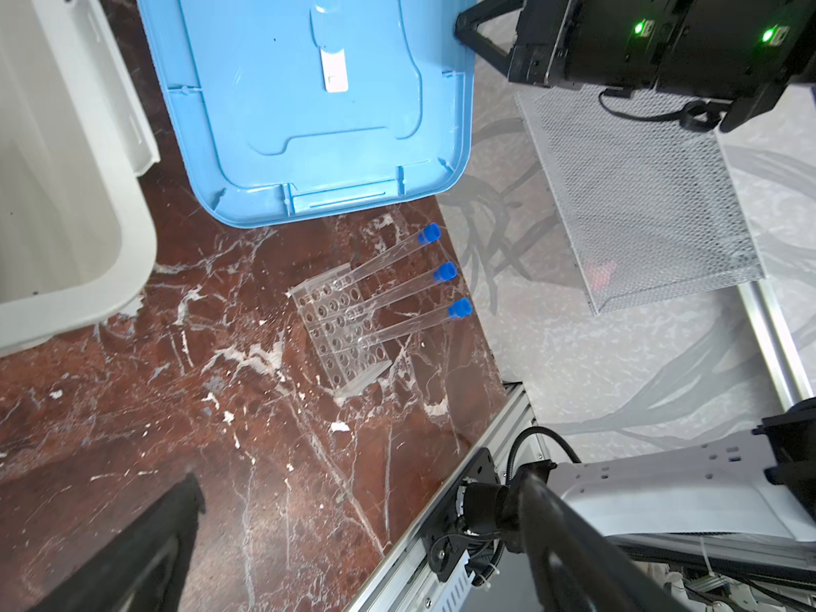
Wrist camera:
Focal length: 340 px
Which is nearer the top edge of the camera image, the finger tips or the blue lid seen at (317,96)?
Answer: the blue lid seen at (317,96)
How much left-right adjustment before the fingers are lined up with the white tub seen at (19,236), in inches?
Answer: 9.7 in to the left
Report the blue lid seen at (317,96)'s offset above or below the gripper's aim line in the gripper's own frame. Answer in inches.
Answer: 4.1 in up
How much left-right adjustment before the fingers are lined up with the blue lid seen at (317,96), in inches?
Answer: 1.1 in to the left
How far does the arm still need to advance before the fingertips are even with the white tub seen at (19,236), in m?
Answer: 0.187 m
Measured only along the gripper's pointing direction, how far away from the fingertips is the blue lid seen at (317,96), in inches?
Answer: 9.8 in
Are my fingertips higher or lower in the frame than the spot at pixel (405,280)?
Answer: lower
